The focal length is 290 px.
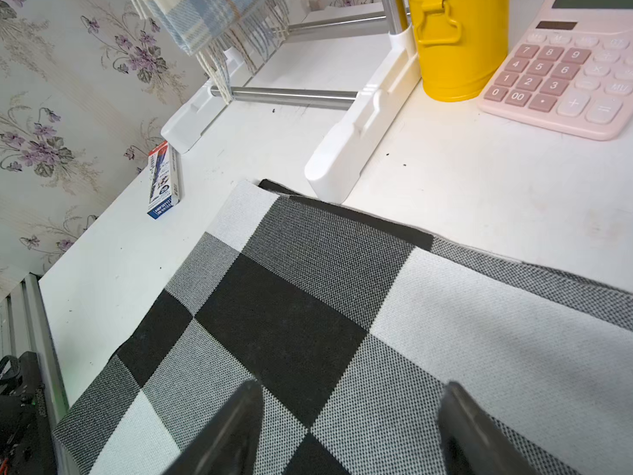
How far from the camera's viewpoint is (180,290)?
1.114ft

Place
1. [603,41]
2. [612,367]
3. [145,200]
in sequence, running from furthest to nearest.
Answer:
[145,200]
[603,41]
[612,367]

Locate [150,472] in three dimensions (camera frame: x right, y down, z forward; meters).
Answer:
(-0.132, 0.176, 0.252)

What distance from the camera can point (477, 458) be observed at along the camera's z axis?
0.224 ft

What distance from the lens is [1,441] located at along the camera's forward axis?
32.9cm

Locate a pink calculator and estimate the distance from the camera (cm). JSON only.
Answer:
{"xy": [590, 63], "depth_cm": 22.1}

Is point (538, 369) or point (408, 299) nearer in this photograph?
point (538, 369)

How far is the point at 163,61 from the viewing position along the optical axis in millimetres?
601

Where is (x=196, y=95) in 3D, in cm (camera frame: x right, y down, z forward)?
(-21.1, -23.7, 53.6)

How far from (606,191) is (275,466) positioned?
0.970ft

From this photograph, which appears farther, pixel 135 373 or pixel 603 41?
pixel 135 373

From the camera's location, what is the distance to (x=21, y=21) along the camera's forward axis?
47.7 cm

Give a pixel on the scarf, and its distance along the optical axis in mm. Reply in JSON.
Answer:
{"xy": [331, 323], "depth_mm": 236}

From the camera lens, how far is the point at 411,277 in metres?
0.222

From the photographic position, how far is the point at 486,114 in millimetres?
271

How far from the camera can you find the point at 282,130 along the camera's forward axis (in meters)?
0.431

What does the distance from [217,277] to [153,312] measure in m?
0.085

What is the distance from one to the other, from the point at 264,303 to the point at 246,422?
19.0 centimetres

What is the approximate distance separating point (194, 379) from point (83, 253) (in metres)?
0.378

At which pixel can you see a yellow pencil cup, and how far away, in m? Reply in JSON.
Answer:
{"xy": [460, 41], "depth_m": 0.251}
